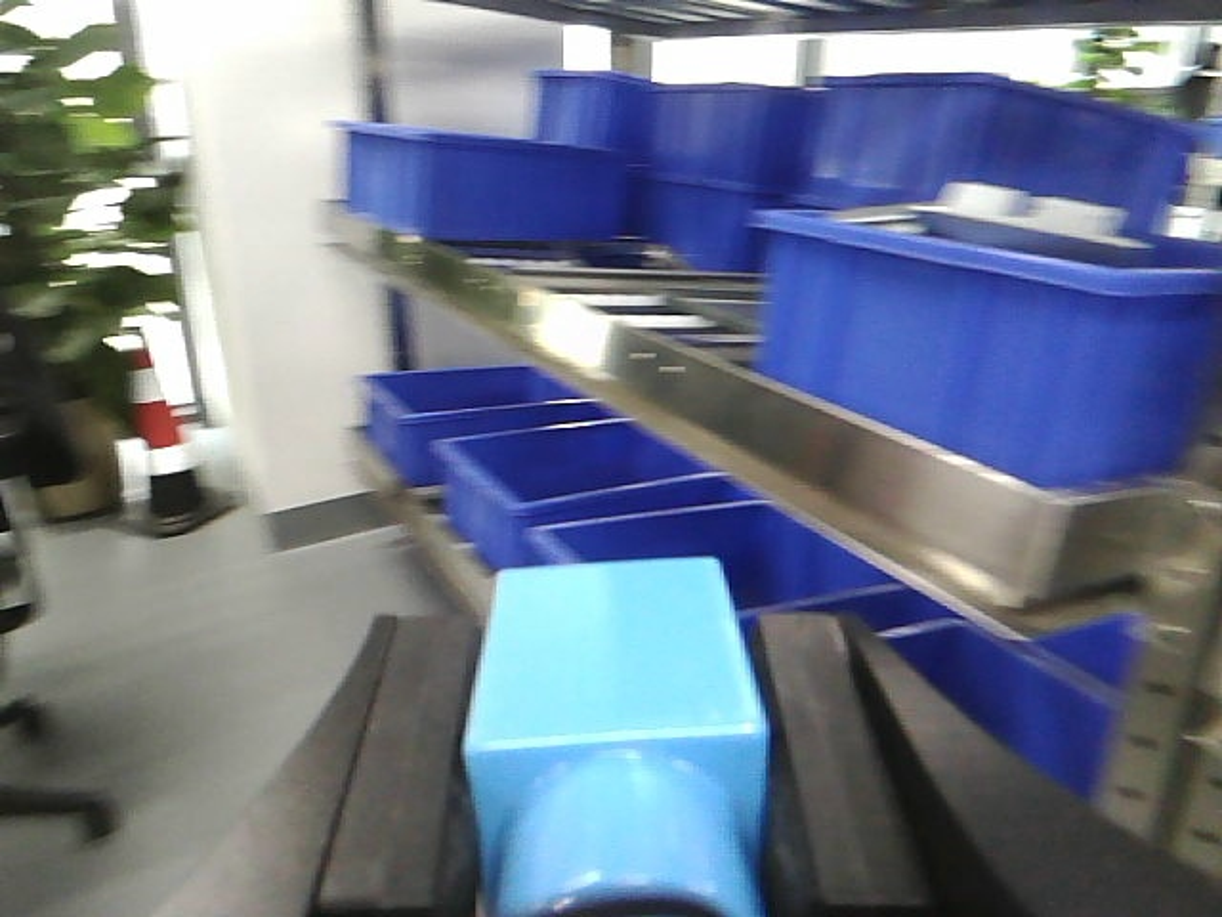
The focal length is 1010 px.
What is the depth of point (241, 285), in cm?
242.7
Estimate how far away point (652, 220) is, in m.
2.018
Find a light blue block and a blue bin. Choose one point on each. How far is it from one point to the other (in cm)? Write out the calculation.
Light blue block: at (617, 740), depth ≈ 9.6 cm
Blue bin: at (1054, 371), depth ≈ 69.9 cm
Offset across the image ≈ 30.6 cm
Depth offset = 69.9 − 9.6 = 60.3 cm
Distance = √(offset across the image² + depth offset²) = √(30.6² + 60.3²) = 67.6 cm
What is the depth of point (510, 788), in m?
0.095
